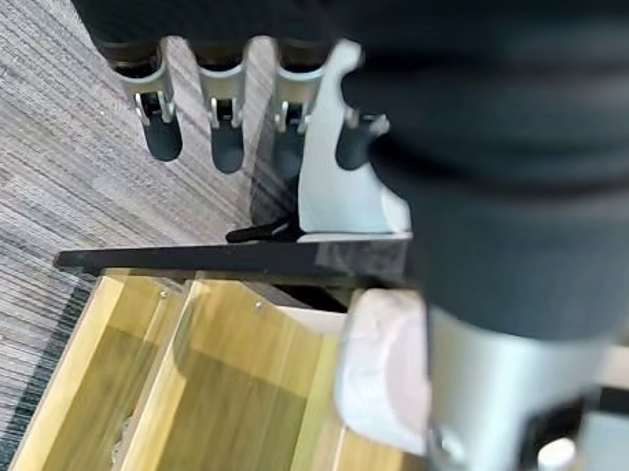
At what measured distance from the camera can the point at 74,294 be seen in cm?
55.7

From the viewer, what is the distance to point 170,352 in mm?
359

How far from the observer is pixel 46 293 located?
0.531 m

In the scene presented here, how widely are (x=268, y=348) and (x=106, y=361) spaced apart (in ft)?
0.673

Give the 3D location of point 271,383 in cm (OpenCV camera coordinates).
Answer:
(-4.4, 15.1, 43.4)

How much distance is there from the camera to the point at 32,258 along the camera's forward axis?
0.522 m

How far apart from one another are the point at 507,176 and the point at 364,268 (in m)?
0.182

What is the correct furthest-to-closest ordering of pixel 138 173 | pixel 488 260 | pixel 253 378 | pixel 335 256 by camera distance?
pixel 138 173
pixel 253 378
pixel 335 256
pixel 488 260

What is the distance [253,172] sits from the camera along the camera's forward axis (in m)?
0.801

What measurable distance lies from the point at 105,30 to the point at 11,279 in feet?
1.799

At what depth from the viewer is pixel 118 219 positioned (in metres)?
0.607

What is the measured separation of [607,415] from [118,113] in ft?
2.165

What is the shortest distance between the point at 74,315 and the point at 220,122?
50.4 centimetres

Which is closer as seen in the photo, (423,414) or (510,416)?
(510,416)

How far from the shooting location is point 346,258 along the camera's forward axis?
24.0 centimetres

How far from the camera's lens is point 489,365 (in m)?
0.067

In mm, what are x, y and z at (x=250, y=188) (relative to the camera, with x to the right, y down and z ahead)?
(-120, -87, 797)

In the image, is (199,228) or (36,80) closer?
(36,80)

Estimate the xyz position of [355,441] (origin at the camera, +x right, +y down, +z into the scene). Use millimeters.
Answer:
(24, 122, 254)

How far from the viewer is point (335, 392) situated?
0.739ft

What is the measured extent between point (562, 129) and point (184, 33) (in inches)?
2.57

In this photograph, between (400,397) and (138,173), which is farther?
(138,173)

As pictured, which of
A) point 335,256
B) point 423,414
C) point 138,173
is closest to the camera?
point 423,414
